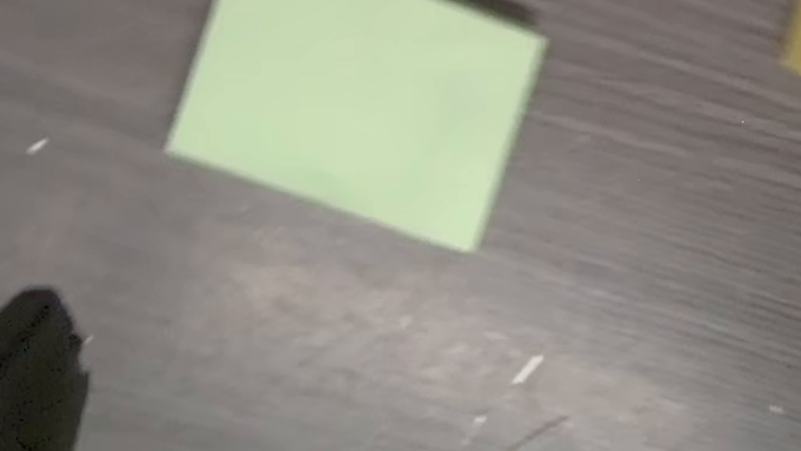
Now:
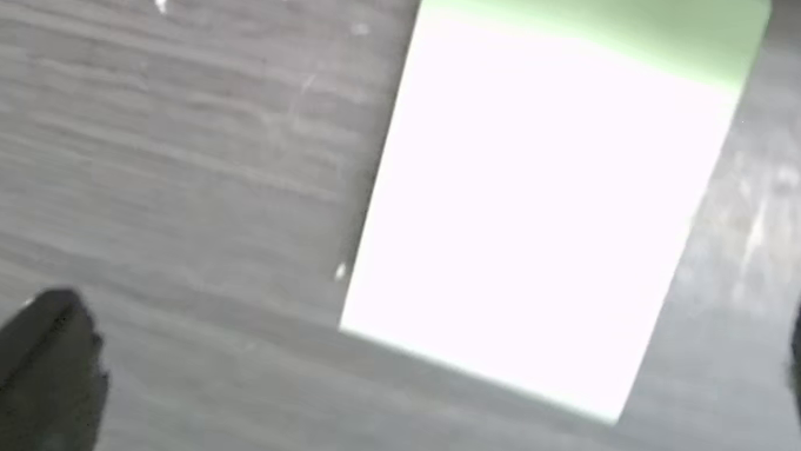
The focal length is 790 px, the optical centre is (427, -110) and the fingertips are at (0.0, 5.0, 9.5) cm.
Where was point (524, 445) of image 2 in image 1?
[383, 252]
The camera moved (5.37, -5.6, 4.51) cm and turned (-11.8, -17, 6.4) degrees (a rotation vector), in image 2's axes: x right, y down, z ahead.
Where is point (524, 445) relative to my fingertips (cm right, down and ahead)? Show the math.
Match in image 1: (383, 252)
Lens distortion: small
Without the rotation = (383, 252) rotated by (11.8, 17, -6.4) degrees = (647, 67)
Disparity in y = 67 - 445 = -378 px
Pixels from centre = 67 - (-110) = 177 px
Depth = (focal length * move down - pixels from centre * move ahead) / disparity = (790 * (-5.6) - 177 * 4.51) / (-378) = (-4424 - 798.27) / (-378) = -5222.27 / (-378) = 13.8 cm
Right of the camera ~ 1.7 cm
Down from the camera ~ 9.1 cm
From the fingertips = (right, down, depth) - fingertips = (1.7, 9.1, 13.8) - (0.0, 5.0, 9.5) = (1.7, 4.1, 4.3) cm
Would the fingertips close on that exact spot? no
